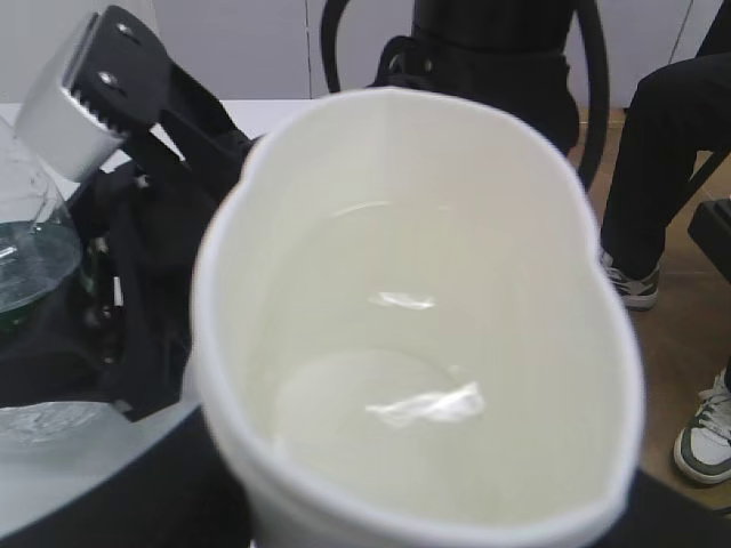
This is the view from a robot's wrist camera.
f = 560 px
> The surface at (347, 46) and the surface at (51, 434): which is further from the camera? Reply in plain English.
The surface at (347, 46).
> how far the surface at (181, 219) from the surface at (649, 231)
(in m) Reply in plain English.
Roughly 1.28 m in a straight line.
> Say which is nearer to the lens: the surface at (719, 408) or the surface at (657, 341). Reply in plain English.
The surface at (719, 408), by the look of it.
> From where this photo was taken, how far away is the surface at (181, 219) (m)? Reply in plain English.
I'd estimate 0.20 m.
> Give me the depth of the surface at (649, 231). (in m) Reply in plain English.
It's roughly 1.27 m from the lens.
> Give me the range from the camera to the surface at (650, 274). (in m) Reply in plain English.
It's about 1.35 m away.
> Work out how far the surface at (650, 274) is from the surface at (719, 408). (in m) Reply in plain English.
Best guess: 0.37 m.
